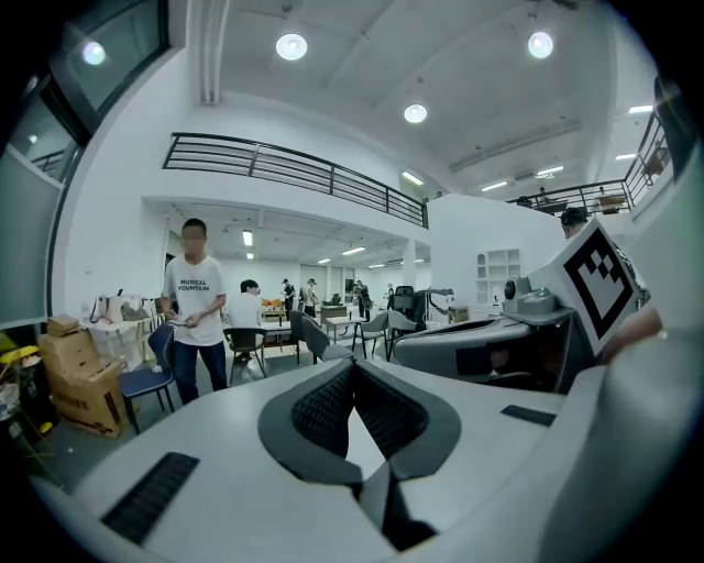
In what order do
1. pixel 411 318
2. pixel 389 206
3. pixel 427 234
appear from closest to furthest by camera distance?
pixel 411 318 < pixel 389 206 < pixel 427 234

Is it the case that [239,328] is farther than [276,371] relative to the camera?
No

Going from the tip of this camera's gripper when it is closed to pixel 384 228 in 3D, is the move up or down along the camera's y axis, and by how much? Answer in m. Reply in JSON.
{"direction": "up", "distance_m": 1.201}

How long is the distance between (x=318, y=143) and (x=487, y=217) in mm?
4327

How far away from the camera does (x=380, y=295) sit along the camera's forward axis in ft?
21.144

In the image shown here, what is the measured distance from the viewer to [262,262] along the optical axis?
648.4cm

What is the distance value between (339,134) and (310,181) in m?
1.914

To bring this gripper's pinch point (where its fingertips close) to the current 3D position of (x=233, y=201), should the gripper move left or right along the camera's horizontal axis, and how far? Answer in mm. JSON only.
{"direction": "left", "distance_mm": 1866}

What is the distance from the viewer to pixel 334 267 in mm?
6170

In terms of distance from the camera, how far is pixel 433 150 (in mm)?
4534

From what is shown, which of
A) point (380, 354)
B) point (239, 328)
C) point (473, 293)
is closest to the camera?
point (239, 328)

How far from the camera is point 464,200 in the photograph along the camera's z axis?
12.223ft

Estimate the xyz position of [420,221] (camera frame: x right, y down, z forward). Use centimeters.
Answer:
(217.6, -176.2, 494.9)

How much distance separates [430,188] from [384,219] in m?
3.598

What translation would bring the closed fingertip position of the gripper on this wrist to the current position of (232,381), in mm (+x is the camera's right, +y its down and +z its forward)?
(-1460, 1215, 1446)

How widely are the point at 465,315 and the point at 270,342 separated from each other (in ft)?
14.156

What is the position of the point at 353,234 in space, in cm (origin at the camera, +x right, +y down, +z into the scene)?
(2.9, -120.2, 466.9)

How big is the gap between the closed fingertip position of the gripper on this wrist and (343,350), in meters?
1.880

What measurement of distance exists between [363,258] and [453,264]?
123.30 inches

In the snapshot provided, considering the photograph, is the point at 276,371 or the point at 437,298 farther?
the point at 437,298

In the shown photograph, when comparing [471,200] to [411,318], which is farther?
[471,200]

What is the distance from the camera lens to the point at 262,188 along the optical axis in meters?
2.364

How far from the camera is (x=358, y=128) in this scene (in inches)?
133.65

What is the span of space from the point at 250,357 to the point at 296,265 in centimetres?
461.5

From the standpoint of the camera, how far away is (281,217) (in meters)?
3.378

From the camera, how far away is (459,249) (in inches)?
151.74

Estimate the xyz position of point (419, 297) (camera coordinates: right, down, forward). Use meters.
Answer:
(1.287, 0.402, 3.047)
